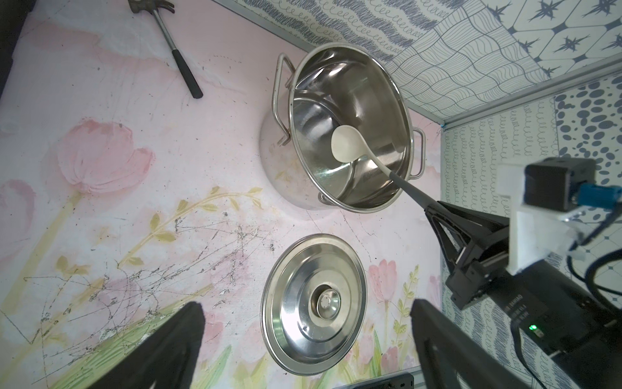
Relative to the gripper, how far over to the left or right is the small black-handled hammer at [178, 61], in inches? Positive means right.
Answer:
-8.8
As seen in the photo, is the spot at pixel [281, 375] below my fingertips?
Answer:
yes
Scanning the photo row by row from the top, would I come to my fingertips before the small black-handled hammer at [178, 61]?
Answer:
no
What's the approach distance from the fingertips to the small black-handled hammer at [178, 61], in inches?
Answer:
14.6
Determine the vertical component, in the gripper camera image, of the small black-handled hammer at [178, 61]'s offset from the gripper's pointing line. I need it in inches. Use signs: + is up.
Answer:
4.1
